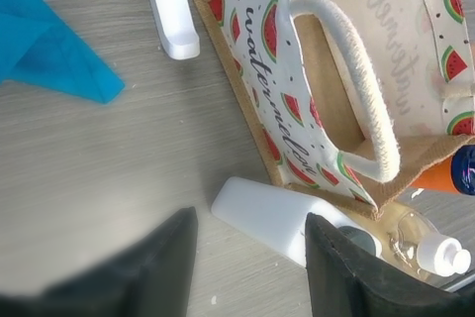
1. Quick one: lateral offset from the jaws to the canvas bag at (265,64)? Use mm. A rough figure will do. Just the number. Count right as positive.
+9
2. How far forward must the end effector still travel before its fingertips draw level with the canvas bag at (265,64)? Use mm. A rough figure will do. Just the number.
173
